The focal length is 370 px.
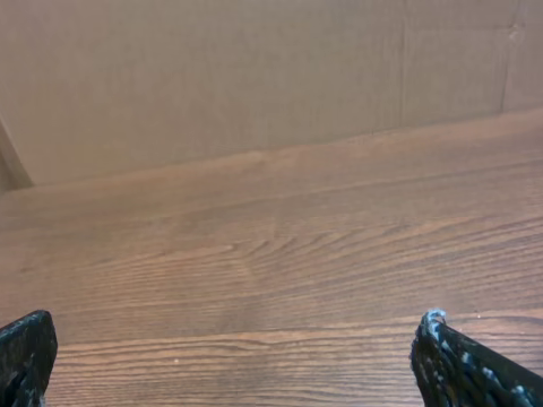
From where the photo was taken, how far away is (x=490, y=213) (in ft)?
1.270

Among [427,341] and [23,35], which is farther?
[23,35]

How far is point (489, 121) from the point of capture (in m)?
0.568

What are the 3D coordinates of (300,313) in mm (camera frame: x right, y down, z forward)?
(23, 92, 311)

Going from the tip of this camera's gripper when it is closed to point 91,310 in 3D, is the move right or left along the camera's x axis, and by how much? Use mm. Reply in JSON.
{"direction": "left", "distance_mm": 170}

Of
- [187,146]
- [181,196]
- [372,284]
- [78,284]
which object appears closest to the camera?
[372,284]

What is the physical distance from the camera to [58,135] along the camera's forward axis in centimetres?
61.4

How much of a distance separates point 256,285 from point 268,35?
1.231 ft

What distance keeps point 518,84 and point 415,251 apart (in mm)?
388

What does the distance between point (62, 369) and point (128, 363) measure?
2.35 inches

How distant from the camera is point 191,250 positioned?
16.21 inches

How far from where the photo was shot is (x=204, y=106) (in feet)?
1.935

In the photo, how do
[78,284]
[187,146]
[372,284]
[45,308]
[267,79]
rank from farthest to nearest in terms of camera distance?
[187,146] → [267,79] → [78,284] → [45,308] → [372,284]

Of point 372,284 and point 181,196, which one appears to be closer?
point 372,284

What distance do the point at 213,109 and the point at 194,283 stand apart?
0.328 meters

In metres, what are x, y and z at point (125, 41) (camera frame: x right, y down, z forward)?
(-0.223, -0.247, 0.540)

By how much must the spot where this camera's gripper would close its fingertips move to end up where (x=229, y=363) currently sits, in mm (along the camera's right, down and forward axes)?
(-23, 89, 184)

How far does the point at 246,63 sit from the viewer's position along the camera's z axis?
55.7 centimetres

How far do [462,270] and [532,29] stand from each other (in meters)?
0.415

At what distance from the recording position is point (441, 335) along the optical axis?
0.088 meters

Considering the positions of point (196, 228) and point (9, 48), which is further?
point (9, 48)

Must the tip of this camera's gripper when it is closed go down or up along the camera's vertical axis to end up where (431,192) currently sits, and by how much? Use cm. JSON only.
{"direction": "up", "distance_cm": 4.6}

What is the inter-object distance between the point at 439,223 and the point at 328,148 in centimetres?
23.7

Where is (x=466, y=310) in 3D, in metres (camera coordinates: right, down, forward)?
(0.147, 0.081, 0.291)

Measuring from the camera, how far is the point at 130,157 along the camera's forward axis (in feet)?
2.083

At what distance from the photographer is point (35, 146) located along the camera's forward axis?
625 mm

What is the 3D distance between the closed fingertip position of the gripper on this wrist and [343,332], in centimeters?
21.5
